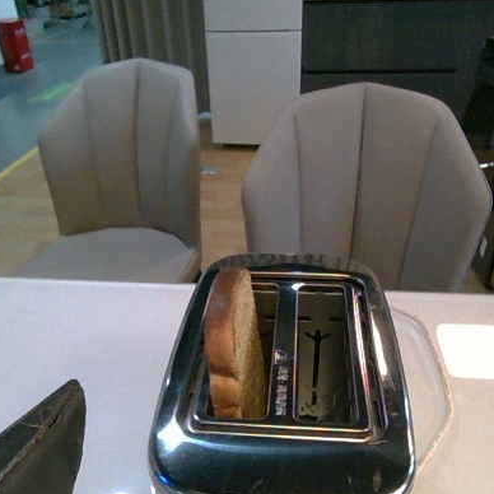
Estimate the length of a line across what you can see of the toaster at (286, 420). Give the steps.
Physical size: about 15.0 cm
Edges: (153, 420), (410, 420)
Size in the image = 410 - 153 = 257 px
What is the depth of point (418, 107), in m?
1.010
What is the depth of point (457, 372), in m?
0.593
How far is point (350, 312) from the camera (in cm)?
38.2
